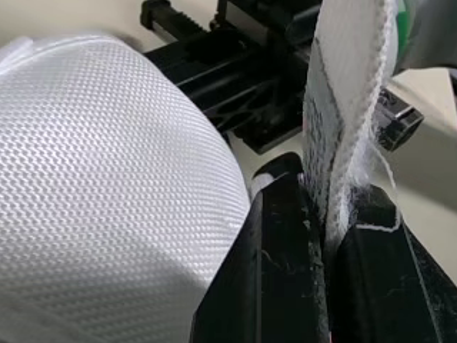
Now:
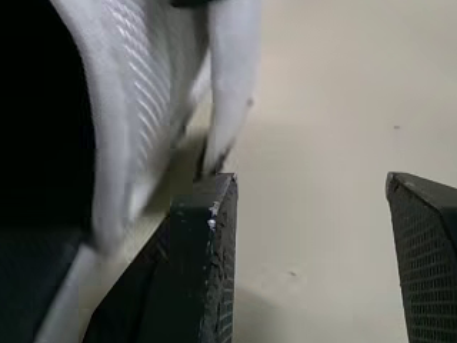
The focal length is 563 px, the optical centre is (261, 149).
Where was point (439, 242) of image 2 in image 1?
on the gripper
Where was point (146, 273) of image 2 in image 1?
on the gripper
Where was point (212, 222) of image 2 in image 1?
on the gripper
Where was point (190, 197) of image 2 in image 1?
on the gripper
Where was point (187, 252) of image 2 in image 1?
on the gripper
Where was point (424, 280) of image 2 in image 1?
on the gripper
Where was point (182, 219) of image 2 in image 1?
on the gripper
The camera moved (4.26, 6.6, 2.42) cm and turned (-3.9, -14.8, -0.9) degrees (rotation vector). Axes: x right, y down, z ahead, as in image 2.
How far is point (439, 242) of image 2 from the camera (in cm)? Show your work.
Same point in image 1: it moves with the camera, so can't triangulate
Depth ≈ 7.5 cm
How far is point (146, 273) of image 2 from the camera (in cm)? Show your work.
Same point in image 1: it moves with the camera, so can't triangulate
Depth ≈ 6.9 cm
